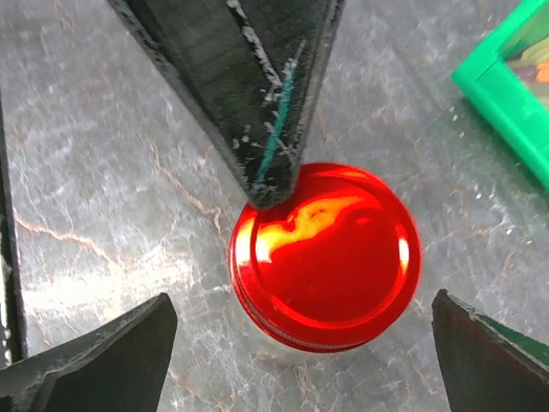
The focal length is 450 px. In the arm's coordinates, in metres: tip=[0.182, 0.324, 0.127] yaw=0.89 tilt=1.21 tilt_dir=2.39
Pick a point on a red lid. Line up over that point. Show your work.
Red lid: pixel (327, 248)
Spot straight below the gripper: (303, 304)
Gap right in the picture ≈ 0.006 m
Gap up in the picture ≈ 0.015 m
Picture right, in the arm's axes = (cos(yaw), sin(yaw)) = (cos(0.89), sin(0.89)) = (0.629, 0.777)
Picture up, in the arm's axes = (-sin(yaw), cos(yaw)) = (-0.777, 0.629)
Move = gap right * picture right + gap up * picture up = 0.006 * (0.629, 0.777) + 0.015 * (-0.777, 0.629) = (-0.008, 0.014) m
Goal = tip + move = (0.182, 0.324) + (-0.008, 0.014) = (0.174, 0.338) m
Distance to move = sqrt((-0.008)^2 + 0.014^2) = 0.016 m
Lined up already (within 0.02 m)? 0.016 < 0.02, so yes
